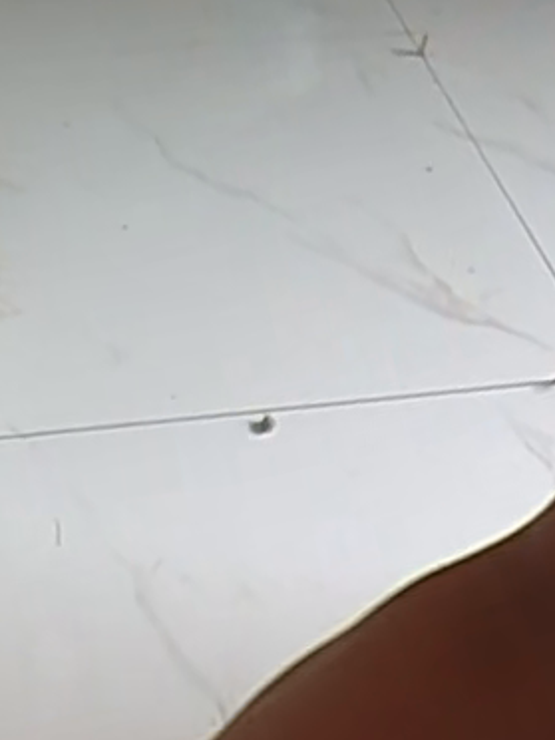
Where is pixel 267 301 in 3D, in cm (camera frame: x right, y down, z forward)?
(-0.7, -5.1, 86.4)

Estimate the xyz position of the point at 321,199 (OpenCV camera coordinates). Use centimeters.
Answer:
(3.7, -14.4, 99.0)

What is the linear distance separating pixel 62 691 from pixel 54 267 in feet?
1.265

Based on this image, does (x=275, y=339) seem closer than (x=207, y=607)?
No

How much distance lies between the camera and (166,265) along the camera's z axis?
0.915 m

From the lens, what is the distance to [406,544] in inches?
26.92

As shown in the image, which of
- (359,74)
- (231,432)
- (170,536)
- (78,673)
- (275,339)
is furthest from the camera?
(359,74)

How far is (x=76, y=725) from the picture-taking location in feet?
1.914

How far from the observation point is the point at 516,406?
767 millimetres

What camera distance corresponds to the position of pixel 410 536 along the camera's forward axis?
2.280 ft

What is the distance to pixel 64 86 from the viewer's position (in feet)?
3.843

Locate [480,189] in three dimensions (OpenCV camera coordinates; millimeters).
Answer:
(178, -158, 1022)

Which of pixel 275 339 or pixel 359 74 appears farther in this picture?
pixel 359 74

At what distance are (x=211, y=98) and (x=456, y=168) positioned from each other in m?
0.265

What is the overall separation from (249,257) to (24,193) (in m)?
0.203

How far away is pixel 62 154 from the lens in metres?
1.009

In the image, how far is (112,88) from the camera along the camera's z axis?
3.750 feet

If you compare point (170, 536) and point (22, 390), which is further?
point (22, 390)

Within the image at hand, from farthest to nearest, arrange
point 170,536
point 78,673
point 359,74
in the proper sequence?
point 359,74 → point 170,536 → point 78,673

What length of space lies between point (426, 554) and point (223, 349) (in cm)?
23.2

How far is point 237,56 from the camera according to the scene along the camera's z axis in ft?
4.166

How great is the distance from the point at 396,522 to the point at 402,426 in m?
0.079

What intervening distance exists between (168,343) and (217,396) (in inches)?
3.06
